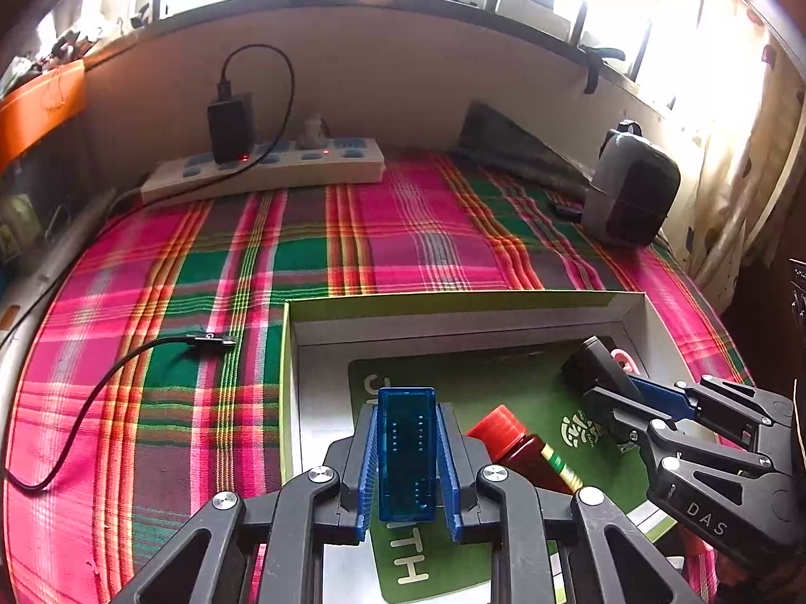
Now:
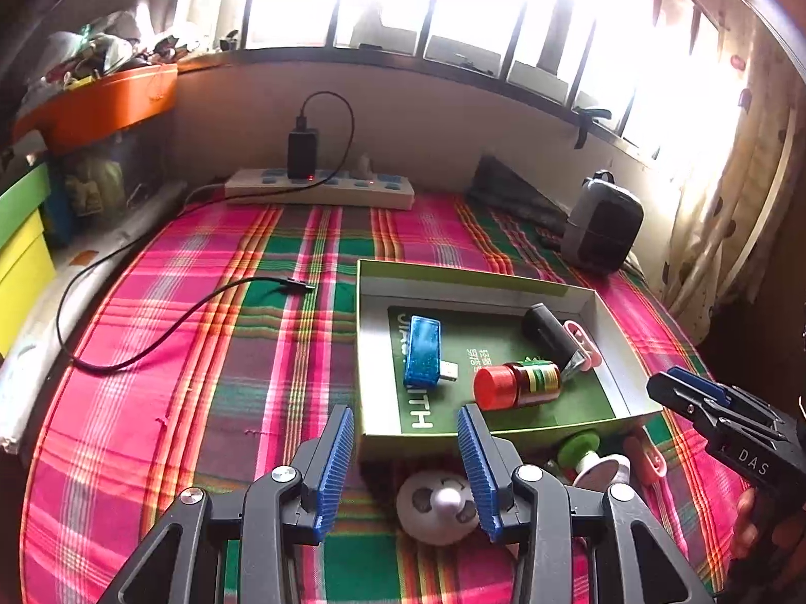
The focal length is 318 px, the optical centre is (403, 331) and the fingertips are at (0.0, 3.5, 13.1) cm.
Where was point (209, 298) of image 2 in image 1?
[109, 377]
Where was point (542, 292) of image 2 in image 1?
[581, 305]
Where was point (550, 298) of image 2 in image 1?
[591, 310]
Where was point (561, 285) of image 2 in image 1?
[605, 293]
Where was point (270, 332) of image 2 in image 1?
[180, 433]
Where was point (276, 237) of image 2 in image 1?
[195, 255]
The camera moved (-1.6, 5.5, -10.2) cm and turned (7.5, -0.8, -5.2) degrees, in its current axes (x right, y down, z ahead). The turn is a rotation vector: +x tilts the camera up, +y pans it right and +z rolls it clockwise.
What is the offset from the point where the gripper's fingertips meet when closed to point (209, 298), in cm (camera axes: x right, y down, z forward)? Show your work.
Same point in image 1: (109, 377)
Lens distortion: too large to triangulate
Estimated depth ≈ 20.9 cm
Right of the camera ≈ -14.7 cm
Down from the camera ≈ -2.5 cm
Offset = (right, down, depth) − fingertips = (-14.7, -2.5, 20.9) − (0.0, 3.5, 13.1) = (-14.7, -6.0, 7.8) cm
If I closed now, would that point be between the fingertips? no
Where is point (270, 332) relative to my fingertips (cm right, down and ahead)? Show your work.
Same point in image 1: (180, 433)
Lens distortion: too large to triangulate
Estimated depth ≈ 21.9 cm
Right of the camera ≈ -9.7 cm
Down from the camera ≈ 0.1 cm
Offset = (right, down, depth) − fingertips = (-9.7, 0.1, 21.9) − (0.0, 3.5, 13.1) = (-9.7, -3.4, 8.8) cm
If I closed now, would that point be between the fingertips? no
